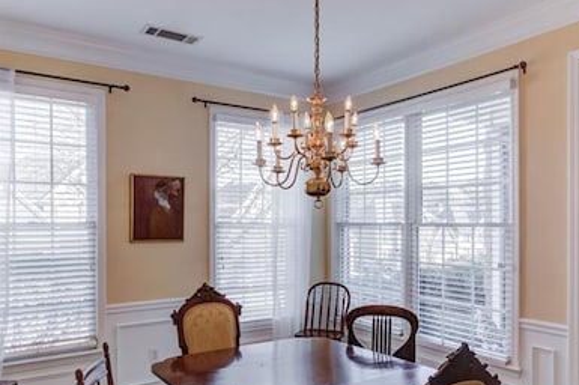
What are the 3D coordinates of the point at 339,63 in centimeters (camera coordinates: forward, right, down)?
(438, 46, -116)

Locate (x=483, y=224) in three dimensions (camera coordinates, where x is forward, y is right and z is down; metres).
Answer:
(3.46, 1.46, 0.25)

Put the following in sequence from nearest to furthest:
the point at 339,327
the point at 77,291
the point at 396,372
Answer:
1. the point at 396,372
2. the point at 77,291
3. the point at 339,327

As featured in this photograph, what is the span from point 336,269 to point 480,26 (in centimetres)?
265

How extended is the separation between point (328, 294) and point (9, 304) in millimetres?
2683

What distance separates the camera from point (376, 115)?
4.49 metres

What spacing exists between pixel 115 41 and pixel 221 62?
2.90 ft

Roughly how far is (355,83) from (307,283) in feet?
6.74

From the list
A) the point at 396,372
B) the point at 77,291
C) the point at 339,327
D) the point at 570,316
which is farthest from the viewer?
the point at 339,327

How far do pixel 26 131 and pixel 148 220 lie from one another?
1090mm

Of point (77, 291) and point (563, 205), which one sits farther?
point (77, 291)

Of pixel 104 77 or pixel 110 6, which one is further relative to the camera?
pixel 104 77

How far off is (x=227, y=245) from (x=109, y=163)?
1.25 meters

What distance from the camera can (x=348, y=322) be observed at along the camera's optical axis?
3.24m

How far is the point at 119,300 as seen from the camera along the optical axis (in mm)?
3975

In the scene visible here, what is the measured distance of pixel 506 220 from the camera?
10.9 feet

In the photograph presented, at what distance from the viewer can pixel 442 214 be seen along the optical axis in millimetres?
3796

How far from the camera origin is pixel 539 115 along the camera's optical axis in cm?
313

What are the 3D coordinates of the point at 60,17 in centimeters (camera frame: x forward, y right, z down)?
(352, -157, -120)

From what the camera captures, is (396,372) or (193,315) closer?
(396,372)

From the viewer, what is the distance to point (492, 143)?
11.2 ft

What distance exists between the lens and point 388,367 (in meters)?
2.49

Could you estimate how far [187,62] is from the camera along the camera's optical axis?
14.2 feet
